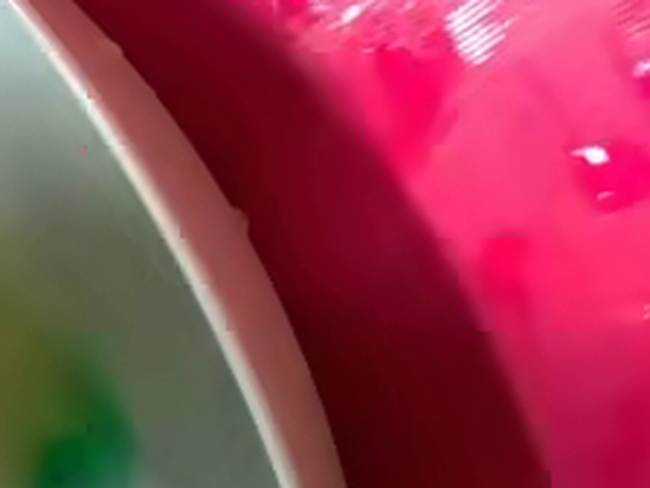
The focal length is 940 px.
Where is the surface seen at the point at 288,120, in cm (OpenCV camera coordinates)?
(-0.3, -1.2, 9.1)

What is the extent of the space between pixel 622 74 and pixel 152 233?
0.049 m

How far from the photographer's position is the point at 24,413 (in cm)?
10.9

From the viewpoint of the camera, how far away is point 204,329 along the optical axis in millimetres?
97

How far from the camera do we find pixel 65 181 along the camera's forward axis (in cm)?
10.3

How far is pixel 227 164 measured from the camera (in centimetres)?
9.6

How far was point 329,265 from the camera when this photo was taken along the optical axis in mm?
92

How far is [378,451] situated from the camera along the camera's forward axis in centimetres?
9.3

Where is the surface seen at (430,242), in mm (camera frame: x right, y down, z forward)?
(10, 0, 86)

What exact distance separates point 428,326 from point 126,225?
34 millimetres

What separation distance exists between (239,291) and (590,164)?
0.114 feet

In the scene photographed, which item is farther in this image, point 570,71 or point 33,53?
point 33,53

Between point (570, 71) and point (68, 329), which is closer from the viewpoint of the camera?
point (570, 71)

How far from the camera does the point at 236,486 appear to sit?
9.9 cm

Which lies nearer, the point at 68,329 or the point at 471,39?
the point at 471,39

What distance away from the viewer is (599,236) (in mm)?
78

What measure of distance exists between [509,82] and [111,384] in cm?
5.6

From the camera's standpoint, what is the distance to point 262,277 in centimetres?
9.5

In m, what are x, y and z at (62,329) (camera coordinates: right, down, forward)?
(-0.030, 0.010, 0.108)
